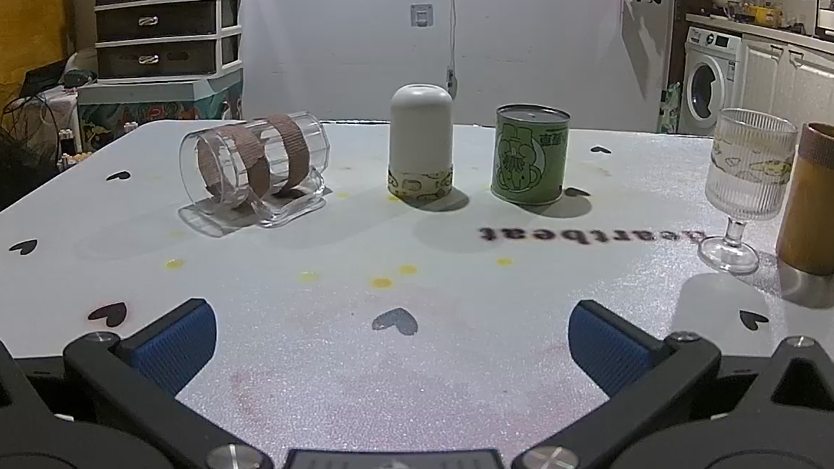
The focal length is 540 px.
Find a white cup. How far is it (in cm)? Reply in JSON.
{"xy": [420, 153], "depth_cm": 50.3}
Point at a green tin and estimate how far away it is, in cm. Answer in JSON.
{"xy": [531, 153], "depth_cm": 48.3}
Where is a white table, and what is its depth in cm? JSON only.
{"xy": [322, 359], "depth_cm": 29.0}
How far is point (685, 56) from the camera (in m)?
3.027
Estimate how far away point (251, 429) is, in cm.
23.6
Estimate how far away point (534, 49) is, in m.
1.295
